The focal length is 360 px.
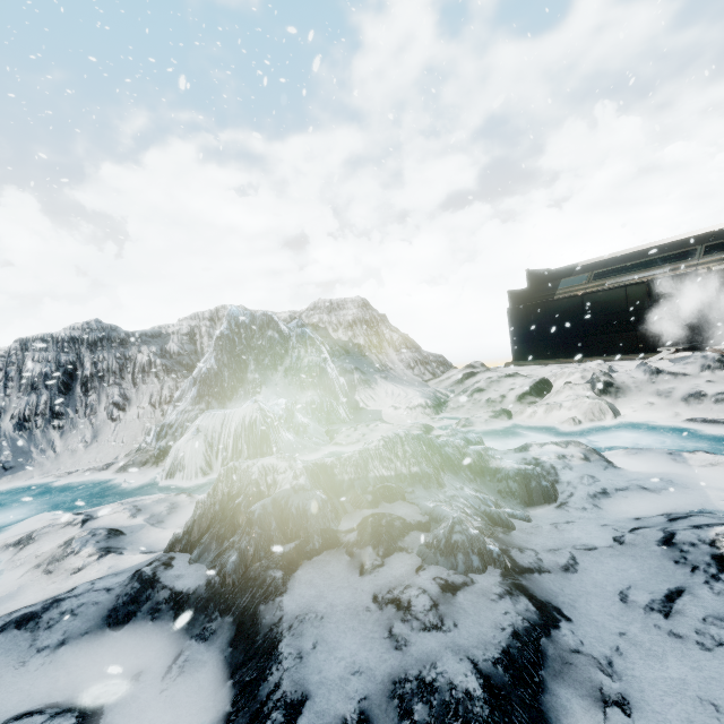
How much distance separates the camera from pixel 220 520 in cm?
449

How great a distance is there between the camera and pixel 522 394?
1127 centimetres

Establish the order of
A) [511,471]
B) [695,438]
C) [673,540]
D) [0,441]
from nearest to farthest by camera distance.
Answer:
1. [673,540]
2. [511,471]
3. [695,438]
4. [0,441]

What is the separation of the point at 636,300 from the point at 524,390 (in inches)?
260

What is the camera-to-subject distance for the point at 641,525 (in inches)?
155

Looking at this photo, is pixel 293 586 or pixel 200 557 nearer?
pixel 293 586

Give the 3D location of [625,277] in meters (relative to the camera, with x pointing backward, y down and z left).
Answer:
(-14.35, -3.34, -10.43)

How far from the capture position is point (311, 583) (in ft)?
10.9

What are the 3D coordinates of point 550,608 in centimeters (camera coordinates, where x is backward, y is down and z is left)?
(-286, 194, -149)

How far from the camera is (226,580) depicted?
3.53m

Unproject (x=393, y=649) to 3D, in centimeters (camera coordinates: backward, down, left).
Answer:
(-251, 200, -22)

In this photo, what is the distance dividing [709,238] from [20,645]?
20.6m

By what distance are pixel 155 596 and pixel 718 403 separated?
11.0 meters

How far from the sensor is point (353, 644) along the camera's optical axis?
2.63m

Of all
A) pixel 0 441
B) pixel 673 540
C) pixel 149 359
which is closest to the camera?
pixel 673 540

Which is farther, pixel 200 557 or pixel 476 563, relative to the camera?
pixel 200 557

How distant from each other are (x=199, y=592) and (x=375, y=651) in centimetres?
202

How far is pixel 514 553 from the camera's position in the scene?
11.6 ft

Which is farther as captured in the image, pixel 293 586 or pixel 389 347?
pixel 389 347

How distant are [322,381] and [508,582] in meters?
11.0

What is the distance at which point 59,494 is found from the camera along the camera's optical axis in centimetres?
895

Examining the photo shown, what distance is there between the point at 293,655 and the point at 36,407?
47.8ft

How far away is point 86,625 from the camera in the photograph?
3480 mm
